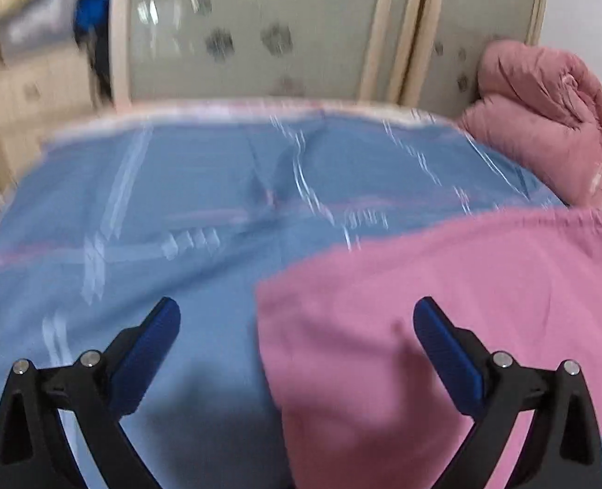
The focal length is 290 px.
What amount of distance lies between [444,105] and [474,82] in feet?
0.735

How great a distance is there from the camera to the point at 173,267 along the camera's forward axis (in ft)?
0.787

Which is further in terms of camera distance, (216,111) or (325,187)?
(216,111)

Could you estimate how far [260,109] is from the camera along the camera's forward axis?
636 millimetres

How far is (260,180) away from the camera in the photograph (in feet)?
1.213

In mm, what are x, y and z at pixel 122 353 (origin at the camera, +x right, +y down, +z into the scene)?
(-53, 34, 69)

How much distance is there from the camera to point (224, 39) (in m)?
0.644

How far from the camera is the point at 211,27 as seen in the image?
60.5cm

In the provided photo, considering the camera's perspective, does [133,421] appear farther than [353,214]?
No

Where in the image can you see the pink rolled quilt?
(547,127)

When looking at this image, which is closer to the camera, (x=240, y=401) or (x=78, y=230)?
(x=240, y=401)

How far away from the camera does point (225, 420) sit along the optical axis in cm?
16.1

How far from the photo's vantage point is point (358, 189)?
0.419 meters

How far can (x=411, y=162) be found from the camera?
0.553 m

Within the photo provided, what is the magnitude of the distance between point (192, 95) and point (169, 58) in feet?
0.467

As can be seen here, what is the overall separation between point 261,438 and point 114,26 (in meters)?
0.925

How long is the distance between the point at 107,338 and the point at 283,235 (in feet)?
0.637

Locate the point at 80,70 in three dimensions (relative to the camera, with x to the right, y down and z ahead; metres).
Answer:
(-0.689, -0.520, 0.562)
